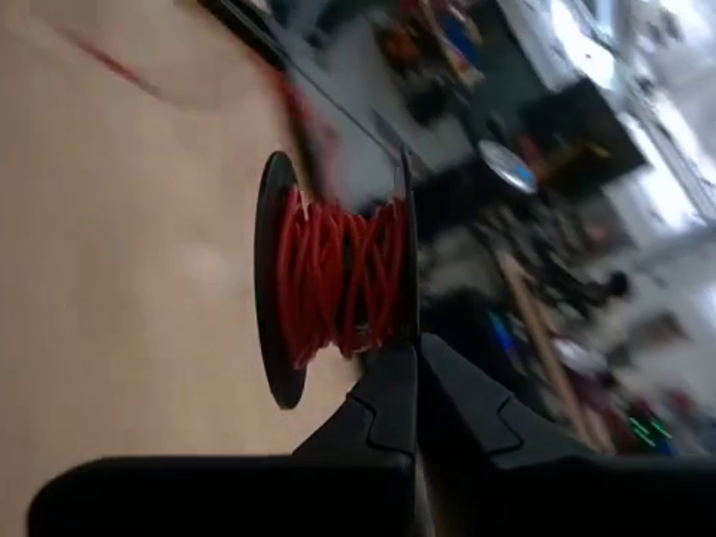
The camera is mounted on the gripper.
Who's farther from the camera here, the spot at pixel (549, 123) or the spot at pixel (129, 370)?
the spot at pixel (549, 123)
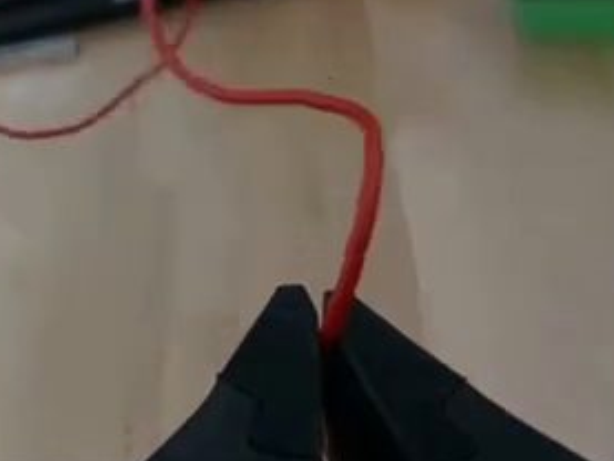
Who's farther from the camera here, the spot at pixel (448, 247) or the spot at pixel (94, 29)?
the spot at pixel (94, 29)
